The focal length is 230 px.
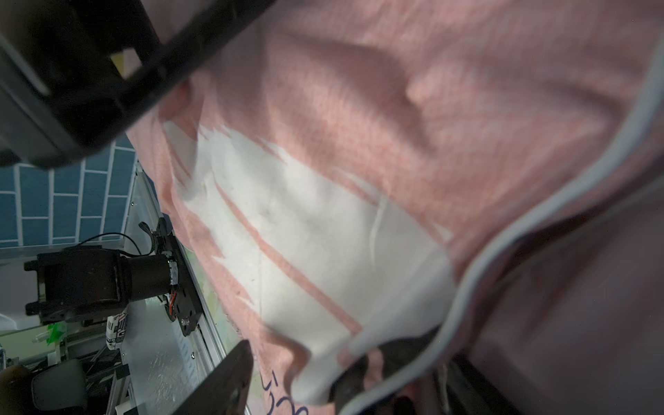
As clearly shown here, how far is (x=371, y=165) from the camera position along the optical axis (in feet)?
0.21

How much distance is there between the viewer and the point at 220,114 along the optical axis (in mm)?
92

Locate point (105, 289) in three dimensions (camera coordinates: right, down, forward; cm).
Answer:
(-30.5, 9.5, 31.2)

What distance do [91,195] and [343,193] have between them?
0.72 metres

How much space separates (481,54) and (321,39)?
0.04 m

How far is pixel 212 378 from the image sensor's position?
0.238 ft

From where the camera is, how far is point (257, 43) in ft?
0.26

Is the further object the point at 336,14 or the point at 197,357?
the point at 197,357

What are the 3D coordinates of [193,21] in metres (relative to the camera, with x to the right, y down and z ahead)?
(-0.040, -0.051, 0.067)

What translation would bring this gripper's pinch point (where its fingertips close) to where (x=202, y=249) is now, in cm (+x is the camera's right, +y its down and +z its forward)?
(-6.6, -3.4, 2.1)

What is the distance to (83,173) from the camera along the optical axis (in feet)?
1.63

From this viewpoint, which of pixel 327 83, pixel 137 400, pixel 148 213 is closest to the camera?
pixel 327 83

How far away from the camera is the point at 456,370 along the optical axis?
0.07m

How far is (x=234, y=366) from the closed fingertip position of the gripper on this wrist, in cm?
3.8

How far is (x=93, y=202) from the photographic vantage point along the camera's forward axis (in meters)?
0.54

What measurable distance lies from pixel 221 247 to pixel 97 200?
668 mm

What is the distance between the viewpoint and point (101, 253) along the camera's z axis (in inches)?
12.60

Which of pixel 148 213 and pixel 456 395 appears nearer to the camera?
pixel 456 395

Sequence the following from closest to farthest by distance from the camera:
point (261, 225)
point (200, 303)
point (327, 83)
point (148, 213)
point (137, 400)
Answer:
point (327, 83) < point (261, 225) < point (200, 303) < point (148, 213) < point (137, 400)

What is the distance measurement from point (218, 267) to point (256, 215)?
0.136 feet

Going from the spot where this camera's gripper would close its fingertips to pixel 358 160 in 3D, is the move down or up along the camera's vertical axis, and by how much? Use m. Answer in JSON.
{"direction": "up", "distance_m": 0.065}

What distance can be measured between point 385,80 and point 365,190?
0.03 m

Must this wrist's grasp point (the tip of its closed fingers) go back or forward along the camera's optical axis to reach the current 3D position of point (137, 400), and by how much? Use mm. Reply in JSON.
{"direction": "forward", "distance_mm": 492}

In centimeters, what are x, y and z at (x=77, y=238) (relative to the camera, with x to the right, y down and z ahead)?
(-63.5, 5.8, 57.9)

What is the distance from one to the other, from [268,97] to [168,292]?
431 millimetres

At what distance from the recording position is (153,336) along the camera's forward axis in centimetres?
49.0
